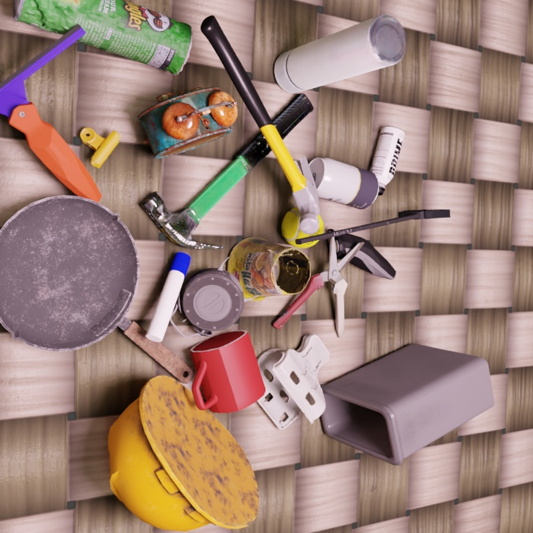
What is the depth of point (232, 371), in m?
0.950
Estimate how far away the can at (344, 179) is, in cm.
109.8
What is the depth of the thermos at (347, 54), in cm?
97.8
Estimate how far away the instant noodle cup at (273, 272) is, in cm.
101.8
